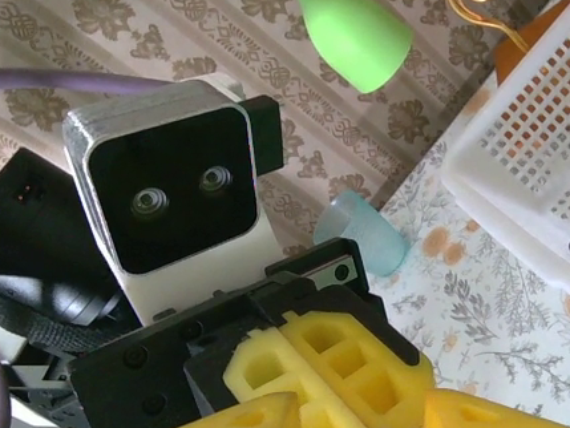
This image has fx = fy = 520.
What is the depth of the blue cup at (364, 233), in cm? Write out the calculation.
Real span ≈ 10.9 cm
Edges: (325, 213), (405, 254)
Span in pixels = sqrt((405 - 325)^2 + (254 - 213)^2) = 90 px
Distance from the camera = focal length * real span / span in pixels = 520 * 10.9 / 90 = 63.0 cm
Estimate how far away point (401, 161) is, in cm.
80.7
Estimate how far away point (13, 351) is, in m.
0.271
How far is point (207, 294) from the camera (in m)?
0.161
